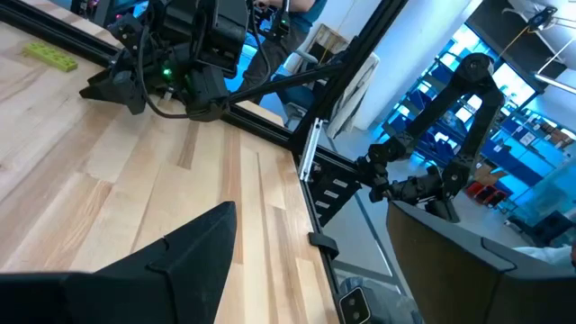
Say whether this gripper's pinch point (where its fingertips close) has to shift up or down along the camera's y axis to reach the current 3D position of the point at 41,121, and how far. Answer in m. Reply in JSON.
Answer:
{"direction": "up", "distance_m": 0.075}

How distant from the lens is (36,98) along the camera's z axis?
40.1 centimetres

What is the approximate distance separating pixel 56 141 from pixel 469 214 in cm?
458.5

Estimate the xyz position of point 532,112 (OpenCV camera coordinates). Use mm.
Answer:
(3831, -833, 4555)

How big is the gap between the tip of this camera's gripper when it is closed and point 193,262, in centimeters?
5.3

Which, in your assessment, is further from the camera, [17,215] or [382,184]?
[382,184]

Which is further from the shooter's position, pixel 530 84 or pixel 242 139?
pixel 530 84

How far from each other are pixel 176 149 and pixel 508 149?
5555 mm

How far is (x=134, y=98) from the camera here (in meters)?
0.417

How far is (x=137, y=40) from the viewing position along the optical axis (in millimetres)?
420

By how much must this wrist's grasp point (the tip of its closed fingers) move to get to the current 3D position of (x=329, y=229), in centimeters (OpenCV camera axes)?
(28.8, 46.0, 206.7)

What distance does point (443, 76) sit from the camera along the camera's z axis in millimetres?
4339

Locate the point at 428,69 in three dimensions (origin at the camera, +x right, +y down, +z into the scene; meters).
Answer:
(2.097, -1.434, 4.373)

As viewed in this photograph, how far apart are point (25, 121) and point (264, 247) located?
0.347m

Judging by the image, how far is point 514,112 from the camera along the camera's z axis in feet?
15.300

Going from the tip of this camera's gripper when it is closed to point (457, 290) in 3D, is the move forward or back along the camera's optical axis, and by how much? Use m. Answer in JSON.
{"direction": "back", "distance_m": 0.039}

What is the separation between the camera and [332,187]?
803 millimetres

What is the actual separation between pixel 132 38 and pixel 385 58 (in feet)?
13.111

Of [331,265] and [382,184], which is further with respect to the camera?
[382,184]

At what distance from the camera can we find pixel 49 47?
1.674 ft

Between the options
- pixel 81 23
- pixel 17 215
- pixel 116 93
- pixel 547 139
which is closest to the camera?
pixel 17 215

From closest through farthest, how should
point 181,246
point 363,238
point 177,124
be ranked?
point 181,246
point 177,124
point 363,238

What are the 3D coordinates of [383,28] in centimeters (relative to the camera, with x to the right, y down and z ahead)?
(18.9, -27.4, 58.2)

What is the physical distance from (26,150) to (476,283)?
17.27 inches

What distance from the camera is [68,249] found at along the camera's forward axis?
0.277 meters

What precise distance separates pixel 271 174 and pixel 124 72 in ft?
1.013

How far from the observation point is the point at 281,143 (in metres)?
0.716
